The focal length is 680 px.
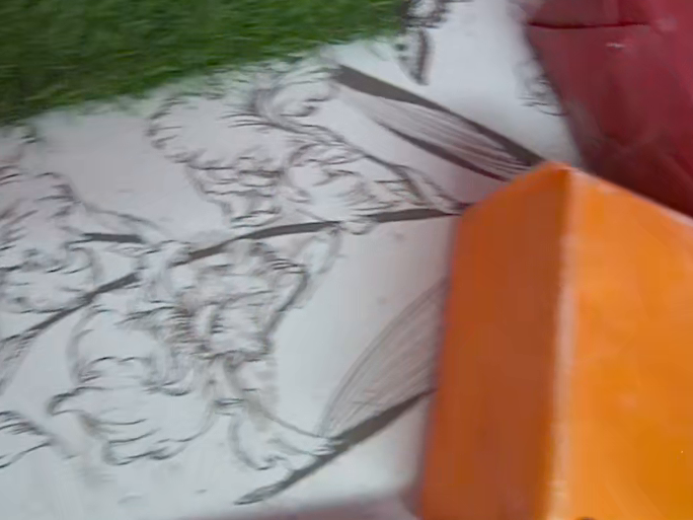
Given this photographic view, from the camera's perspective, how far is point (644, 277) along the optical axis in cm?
29.1

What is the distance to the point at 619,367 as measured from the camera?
27.5cm

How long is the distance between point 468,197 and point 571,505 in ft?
0.51

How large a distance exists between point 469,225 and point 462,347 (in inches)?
2.22

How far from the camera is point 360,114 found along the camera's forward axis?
1.138 feet

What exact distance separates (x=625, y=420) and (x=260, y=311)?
14.4 centimetres

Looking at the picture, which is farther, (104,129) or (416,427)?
(416,427)

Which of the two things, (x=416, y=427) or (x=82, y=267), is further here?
(x=416, y=427)

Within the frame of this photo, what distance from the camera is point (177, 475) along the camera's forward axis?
274mm

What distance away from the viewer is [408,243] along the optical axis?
0.34 metres

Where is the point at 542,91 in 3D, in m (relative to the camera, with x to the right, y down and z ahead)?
(0.109, -0.093, 0.402)

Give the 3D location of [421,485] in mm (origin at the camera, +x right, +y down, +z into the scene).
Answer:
(29, 89, 318)

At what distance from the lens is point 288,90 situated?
33.2cm

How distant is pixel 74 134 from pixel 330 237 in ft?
0.41

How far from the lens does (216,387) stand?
28.7 centimetres

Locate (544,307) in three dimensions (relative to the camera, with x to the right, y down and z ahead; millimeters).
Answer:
(72, 15, 277)

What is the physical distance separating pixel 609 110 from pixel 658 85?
0.083 ft

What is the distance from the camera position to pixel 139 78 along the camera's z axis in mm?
289

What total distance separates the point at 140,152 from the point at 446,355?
16.3 cm

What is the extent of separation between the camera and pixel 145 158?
0.961 feet
